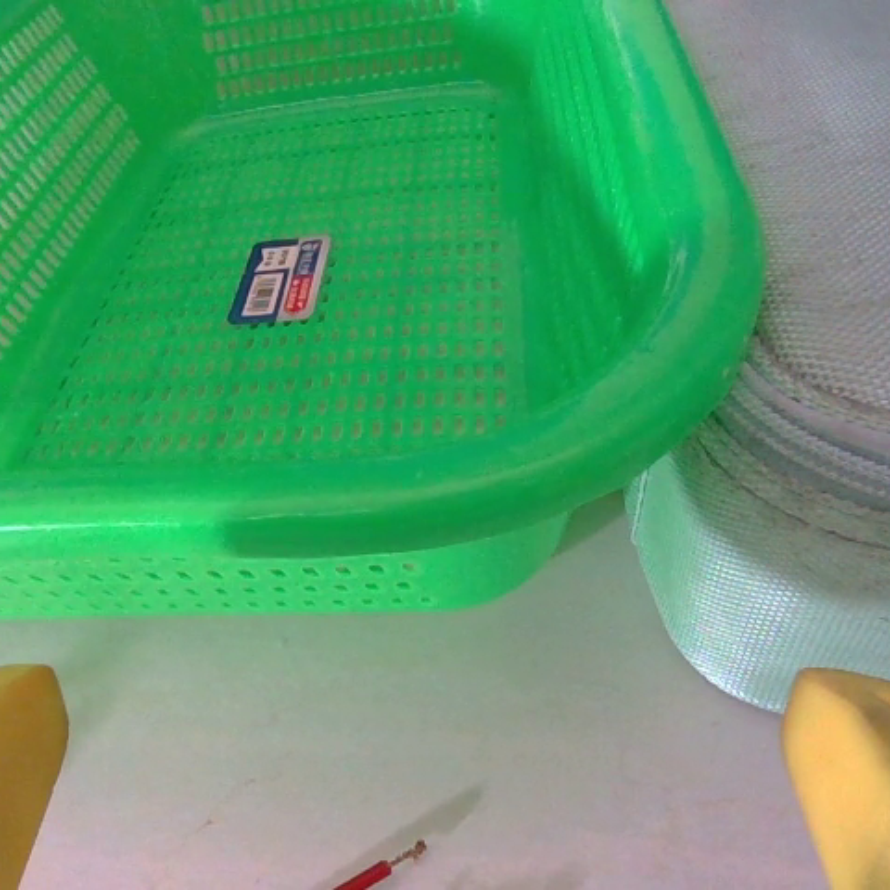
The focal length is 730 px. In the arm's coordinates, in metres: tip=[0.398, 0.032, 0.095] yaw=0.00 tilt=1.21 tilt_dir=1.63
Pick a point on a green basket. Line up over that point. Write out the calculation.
Green basket: at (65, 431)
Going straight down, the gripper lands at: (476, 861)
Gap right in the image: about -0.140 m
Gap up in the image: about 0.138 m
Image right, in the arm's axes = (cos(yaw), sin(yaw)) = (cos(0.00), sin(0.00)) = (1.000, 0.000)
Image up, in the arm's axes = (-sin(yaw), cos(yaw)) = (0.000, 1.000)
Move = gap right * image right + gap up * image up = -0.140 * (1.000, 0.000) + 0.138 * (0.000, 1.000) = (-0.140, 0.138) m
Target = tip + move = (0.398, 0.032) + (-0.140, 0.138) = (0.258, 0.170) m
Length of the move = sqrt((-0.140)^2 + 0.138^2) = 0.197 m
Lined up before the move (within 0.02 m)? 0.197 >= 0.02, so no
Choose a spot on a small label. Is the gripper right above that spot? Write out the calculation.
Small label: at (282, 273)
Going straight down, the gripper lands at: (476, 861)
Gap right in the image: about -0.069 m
Gap up in the image: about 0.213 m
Image right, in the arm's axes = (cos(yaw), sin(yaw)) = (cos(0.00), sin(0.00)) = (1.000, 0.000)
Image up, in the arm's axes = (-sin(yaw), cos(yaw)) = (0.000, 1.000)
Move = gap right * image right + gap up * image up = -0.069 * (1.000, 0.000) + 0.213 * (0.000, 1.000) = (-0.069, 0.213) m
Target = tip + move = (0.398, 0.032) + (-0.069, 0.213) = (0.329, 0.245) m
Length of the move = sqrt((-0.069)^2 + 0.213^2) = 0.224 m
Lined up (within 0.02 m)? 0.224 >= 0.02, so no
